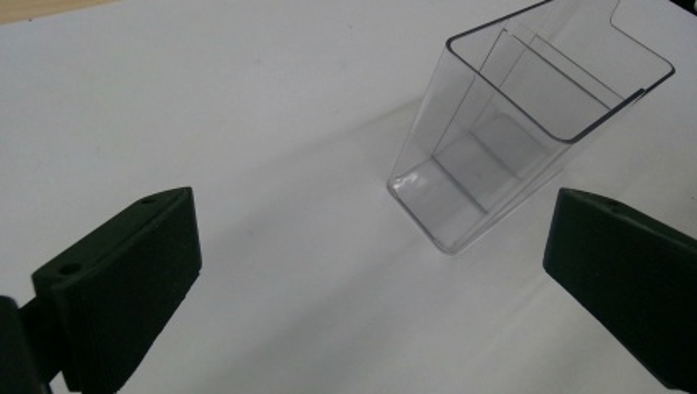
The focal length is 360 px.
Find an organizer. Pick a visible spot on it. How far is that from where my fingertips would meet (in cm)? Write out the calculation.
Where the fingertips would meet: at (380, 203), depth ≈ 11.2 cm
Organizer: at (541, 102), depth ≈ 19.8 cm
Forward = object depth - fingertip depth = 19.8 - 11.2 = 8.6 cm
Right of the fingertips ≈ 9.8 cm
Down from the fingertips ≈ -5.5 cm
Straight-line distance = sqrt(forward^2 + right^2 + down^2) = sqrt(8.6^2 + 9.8^2 + (-5.5)^2) = 14.2 cm
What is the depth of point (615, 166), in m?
0.266
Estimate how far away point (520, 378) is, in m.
0.176
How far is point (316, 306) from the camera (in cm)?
18.0
